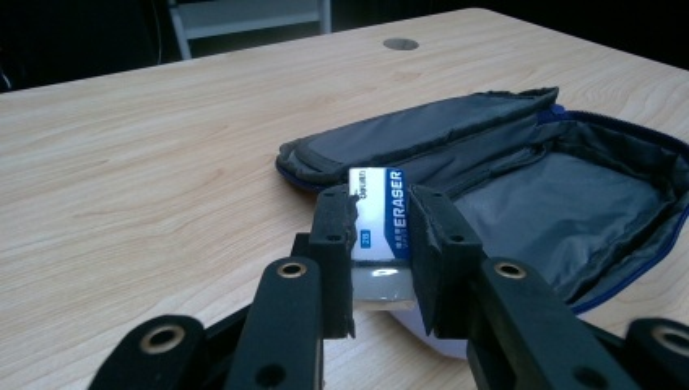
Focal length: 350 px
[request] I'd like the distance from the camera to the case at (537, 187).
a. 15.3 centimetres
b. 25.0 centimetres
[reply] b. 25.0 centimetres
[request] distance the case at (537, 187) and the white eraser at (377, 223)
a. 10.0 centimetres
b. 19.5 centimetres
[reply] b. 19.5 centimetres
[request] Where along the depth axis is the white eraser at (377, 223), counting from the camera?
a. 18.6 centimetres
b. 10.4 centimetres
[reply] b. 10.4 centimetres
[request] How far away from the viewer does the spot at pixel (164, 309) sit?
a. 37.3 centimetres
b. 18.4 centimetres
[reply] b. 18.4 centimetres
[request] From the camera, how far is the spot at pixel (494, 15)?
a. 20.5 centimetres
b. 59.5 centimetres
c. 34.9 centimetres
d. 12.0 centimetres
[reply] b. 59.5 centimetres
[request] I'd like the distance from the camera to the spot at pixel (156, 330).
a. 9.5 centimetres
b. 5.8 centimetres
[reply] b. 5.8 centimetres
[request] Tell me the depth offset from the spot at pixel (64, 307) to the spot at pixel (602, 122).
a. 7.9 centimetres
b. 14.2 centimetres
[reply] a. 7.9 centimetres
[request] How far is the spot at pixel (602, 122) to the spot at pixel (540, 257)?
a. 43.8 centimetres
b. 14.0 centimetres
c. 24.8 centimetres
d. 77.3 centimetres
[reply] b. 14.0 centimetres
